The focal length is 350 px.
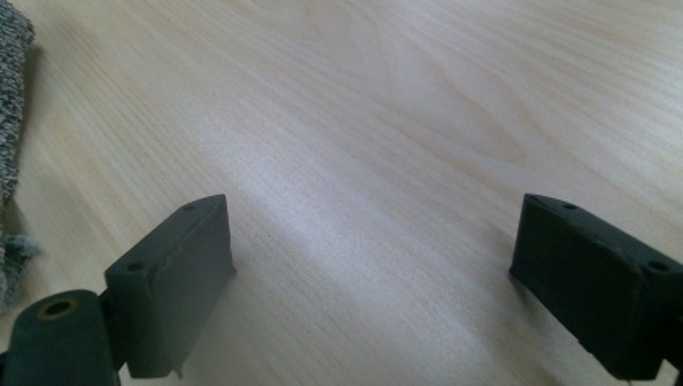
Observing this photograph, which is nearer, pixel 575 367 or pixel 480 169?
pixel 575 367

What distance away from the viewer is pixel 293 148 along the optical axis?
12.1 centimetres

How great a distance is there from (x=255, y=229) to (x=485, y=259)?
69 mm

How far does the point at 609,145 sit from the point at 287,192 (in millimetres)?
111

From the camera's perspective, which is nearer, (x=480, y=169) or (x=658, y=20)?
(x=480, y=169)

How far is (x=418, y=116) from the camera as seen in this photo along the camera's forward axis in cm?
12.7

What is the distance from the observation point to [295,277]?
0.10 metres

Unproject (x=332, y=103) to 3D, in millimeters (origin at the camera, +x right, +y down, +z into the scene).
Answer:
(-3, -33, 131)

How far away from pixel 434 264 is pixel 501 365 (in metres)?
0.03

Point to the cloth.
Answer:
(13, 97)

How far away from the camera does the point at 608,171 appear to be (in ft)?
0.38

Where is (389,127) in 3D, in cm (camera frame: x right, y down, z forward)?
(1.7, -2.3, 12.5)

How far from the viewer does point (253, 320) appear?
3.70 inches

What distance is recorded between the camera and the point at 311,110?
0.425 feet

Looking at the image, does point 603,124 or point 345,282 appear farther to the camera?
point 603,124

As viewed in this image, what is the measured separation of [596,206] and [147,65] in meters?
0.17

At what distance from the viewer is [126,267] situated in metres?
0.06

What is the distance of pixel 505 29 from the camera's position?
0.490 feet
